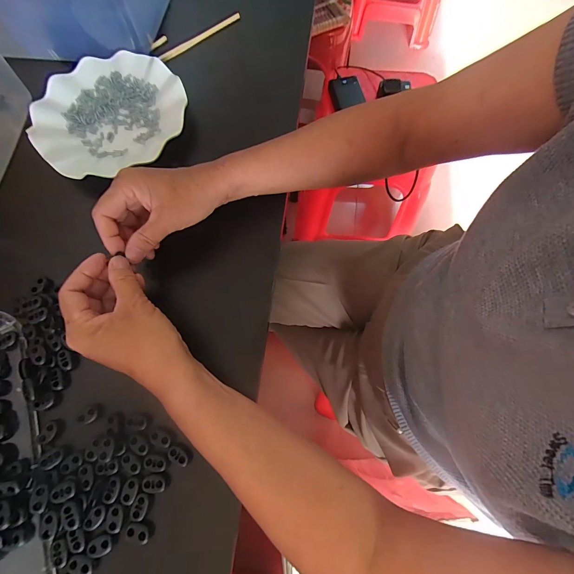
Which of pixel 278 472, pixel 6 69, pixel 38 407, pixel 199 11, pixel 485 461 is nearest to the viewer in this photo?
pixel 485 461

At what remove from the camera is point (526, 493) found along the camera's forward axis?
161mm

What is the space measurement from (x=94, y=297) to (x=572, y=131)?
0.386 metres

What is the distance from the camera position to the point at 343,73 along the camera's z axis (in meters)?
0.774

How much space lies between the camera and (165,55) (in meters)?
0.428

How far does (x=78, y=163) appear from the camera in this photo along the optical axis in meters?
0.363

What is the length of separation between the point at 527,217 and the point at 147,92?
450 mm

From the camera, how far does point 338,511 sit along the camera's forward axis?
21.4cm

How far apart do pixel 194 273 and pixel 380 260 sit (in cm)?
27.2

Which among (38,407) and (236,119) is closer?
(38,407)

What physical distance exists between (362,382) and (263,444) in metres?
0.230

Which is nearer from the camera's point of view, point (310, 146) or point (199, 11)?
point (310, 146)

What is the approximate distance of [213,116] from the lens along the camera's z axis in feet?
1.564

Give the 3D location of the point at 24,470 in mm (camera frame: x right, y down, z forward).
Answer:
(-228, 159, 265)

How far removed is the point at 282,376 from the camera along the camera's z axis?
1049 mm

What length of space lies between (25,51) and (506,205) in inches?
24.30

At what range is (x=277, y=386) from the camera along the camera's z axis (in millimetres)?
1043

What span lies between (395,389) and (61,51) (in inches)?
24.58

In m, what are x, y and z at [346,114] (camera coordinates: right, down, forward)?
(0.063, -0.183, 0.323)

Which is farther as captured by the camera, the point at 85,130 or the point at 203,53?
the point at 203,53

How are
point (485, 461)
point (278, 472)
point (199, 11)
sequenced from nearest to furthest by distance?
1. point (485, 461)
2. point (278, 472)
3. point (199, 11)

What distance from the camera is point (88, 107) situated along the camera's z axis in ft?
1.297

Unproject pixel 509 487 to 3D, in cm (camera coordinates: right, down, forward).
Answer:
(12.4, 11.2, 17.1)
